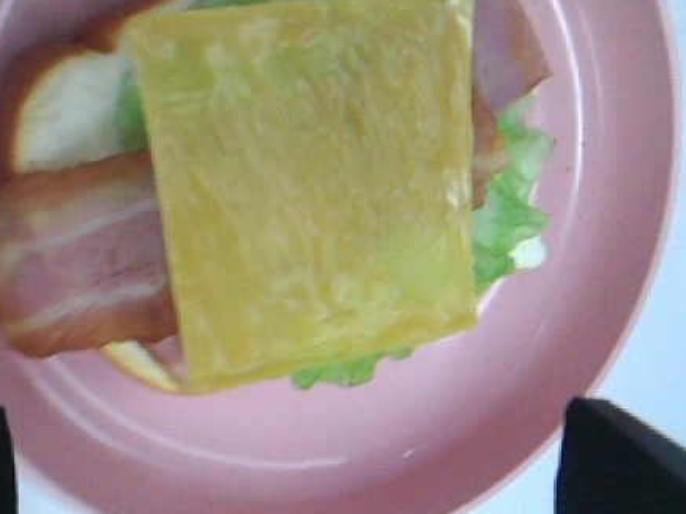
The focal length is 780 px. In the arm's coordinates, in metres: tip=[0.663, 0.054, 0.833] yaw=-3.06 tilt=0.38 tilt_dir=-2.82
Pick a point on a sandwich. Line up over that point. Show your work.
Sandwich: pixel (273, 167)
Where the gripper would land: (187, 327)
Gap right in the picture ≈ 0.019 m
Gap up in the picture ≈ 0.035 m
Picture right, in the arm's axes = (cos(yaw), sin(yaw)) = (cos(-3.06), sin(-3.06)) = (-0.997, -0.082)
Picture up, in the arm's axes = (-sin(yaw), cos(yaw)) = (0.082, -0.997)
Move = gap right * picture right + gap up * picture up = 0.019 * (-0.997, -0.082) + 0.035 * (0.082, -0.997) = (-0.016, -0.036) m
Target = tip + move = (0.663, 0.054) + (-0.016, -0.036) = (0.647, 0.018) m
Length of the move = sqrt((-0.016)^2 + (-0.036)^2) = 0.039 m
Lined up before moving (within 0.02 m)? 0.039 >= 0.02, so no
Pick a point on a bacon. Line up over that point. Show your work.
Bacon: pixel (65, 248)
Where the gripper would land: (187, 327)
Gap right in the picture ≈ -0.023 m
Gap up in the picture ≈ 0.015 m
Picture right, in the arm's axes = (cos(yaw), sin(yaw)) = (cos(-3.06), sin(-3.06)) = (-0.997, -0.082)
Picture up, in the arm's axes = (-sin(yaw), cos(yaw)) = (0.082, -0.997)
Move = gap right * picture right + gap up * picture up = -0.023 * (-0.997, -0.082) + 0.015 * (0.082, -0.997) = (0.024, -0.013) m
Target = tip + move = (0.663, 0.054) + (0.024, -0.013) = (0.687, 0.041) m
Length of the move = sqrt(0.024^2 + (-0.013)^2) = 0.027 m
Lined up before moving (within 0.02 m)? 0.027 >= 0.02, so no
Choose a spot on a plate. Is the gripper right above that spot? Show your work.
Plate: pixel (273, 472)
Where the gripper would land: (187, 327)
Gap right in the picture ≈ 0.033 m
Gap up in the picture ≈ -0.061 m
Picture right, in the arm's axes = (cos(yaw), sin(yaw)) = (cos(-3.06), sin(-3.06)) = (-0.997, -0.082)
Picture up, in the arm's axes = (-sin(yaw), cos(yaw)) = (0.082, -0.997)
Move = gap right * picture right + gap up * picture up = 0.033 * (-0.997, -0.082) + (-0.061) * (0.082, -0.997) = (-0.038, 0.058) m
Target = tip + move = (0.663, 0.054) + (-0.038, 0.058) = (0.625, 0.112) m
Length of the move = sqrt((-0.038)^2 + 0.058^2) = 0.069 m
Lined up (within 0.02 m)? 0.069 >= 0.02, so no
